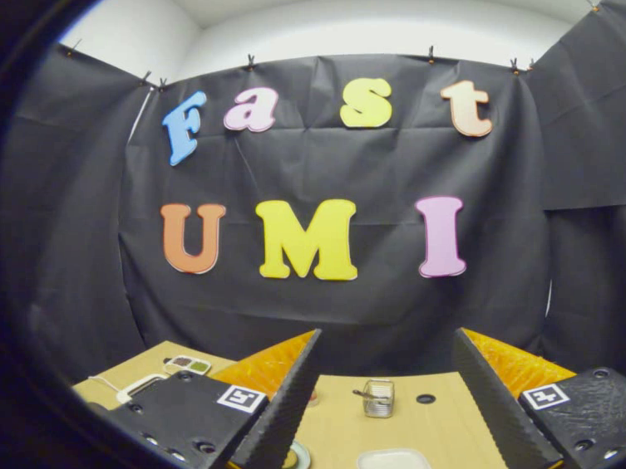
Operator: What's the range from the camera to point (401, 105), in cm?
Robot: Around 85.0 cm.
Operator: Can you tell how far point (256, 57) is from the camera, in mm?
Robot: Approximately 991 mm.
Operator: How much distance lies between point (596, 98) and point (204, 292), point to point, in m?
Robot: They're about 1.633 m apart.
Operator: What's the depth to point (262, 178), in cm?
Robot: 96.9 cm or so.
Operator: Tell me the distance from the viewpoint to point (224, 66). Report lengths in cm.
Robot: I'd say 103.4 cm.
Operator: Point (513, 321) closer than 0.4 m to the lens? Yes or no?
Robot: no
